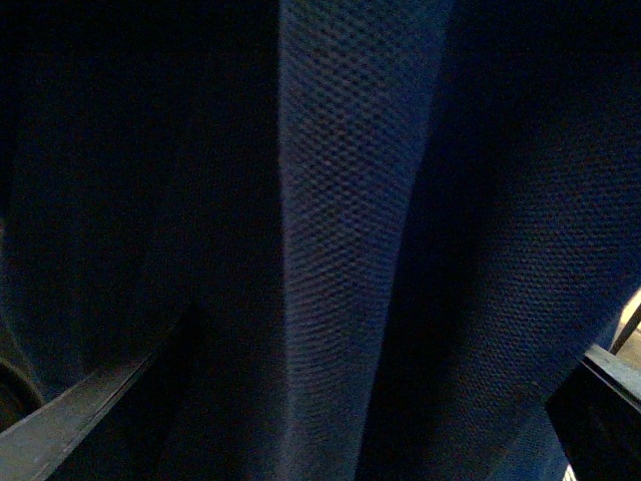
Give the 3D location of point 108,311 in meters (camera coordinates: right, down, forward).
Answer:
(-0.056, 0.017, 0.105)

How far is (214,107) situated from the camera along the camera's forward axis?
0.082m

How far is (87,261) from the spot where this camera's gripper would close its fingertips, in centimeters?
7.2

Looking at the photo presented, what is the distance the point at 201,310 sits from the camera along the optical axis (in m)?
0.095

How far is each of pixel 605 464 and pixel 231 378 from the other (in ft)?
0.260

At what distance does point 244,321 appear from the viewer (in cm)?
9.2

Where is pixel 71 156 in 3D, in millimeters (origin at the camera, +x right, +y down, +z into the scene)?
(-60, -21, 95)

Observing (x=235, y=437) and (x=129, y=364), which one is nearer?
(x=129, y=364)

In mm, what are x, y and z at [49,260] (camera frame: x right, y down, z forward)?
(-72, 4, 105)

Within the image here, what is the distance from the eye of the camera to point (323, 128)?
0.177 ft

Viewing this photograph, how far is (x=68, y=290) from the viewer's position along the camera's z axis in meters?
0.106

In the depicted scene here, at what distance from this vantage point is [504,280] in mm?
67

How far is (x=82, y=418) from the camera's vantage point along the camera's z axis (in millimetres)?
62

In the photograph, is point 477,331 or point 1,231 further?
point 1,231

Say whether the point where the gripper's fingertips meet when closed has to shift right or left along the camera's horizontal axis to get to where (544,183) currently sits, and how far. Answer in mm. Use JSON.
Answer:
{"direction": "right", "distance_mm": 25}

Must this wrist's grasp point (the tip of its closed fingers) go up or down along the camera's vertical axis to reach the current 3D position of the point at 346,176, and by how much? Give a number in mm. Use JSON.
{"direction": "up", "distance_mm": 28}

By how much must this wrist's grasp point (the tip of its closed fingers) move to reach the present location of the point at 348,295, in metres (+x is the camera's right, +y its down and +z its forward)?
(-0.006, -0.011, -0.042)

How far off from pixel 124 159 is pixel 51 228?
0.030 m

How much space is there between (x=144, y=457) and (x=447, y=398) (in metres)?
0.059

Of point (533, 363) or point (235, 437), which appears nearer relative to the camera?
point (533, 363)

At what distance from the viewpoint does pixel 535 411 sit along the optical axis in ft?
0.243

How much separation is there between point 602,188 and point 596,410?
0.149 ft

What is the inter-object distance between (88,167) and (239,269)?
45 mm

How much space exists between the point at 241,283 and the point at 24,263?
6.3 cm

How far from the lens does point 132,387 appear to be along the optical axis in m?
0.069
